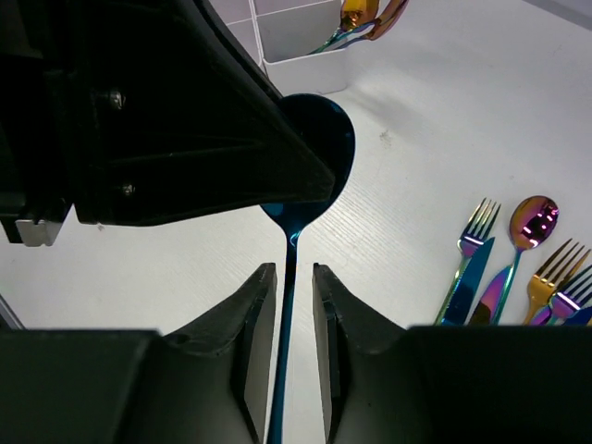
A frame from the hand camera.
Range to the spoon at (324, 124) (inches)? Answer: 5.0
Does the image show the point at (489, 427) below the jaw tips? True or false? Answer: true
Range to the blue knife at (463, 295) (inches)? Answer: 13.9
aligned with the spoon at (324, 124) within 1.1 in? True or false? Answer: false
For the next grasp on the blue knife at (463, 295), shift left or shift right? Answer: right
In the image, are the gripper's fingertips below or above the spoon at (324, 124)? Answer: below
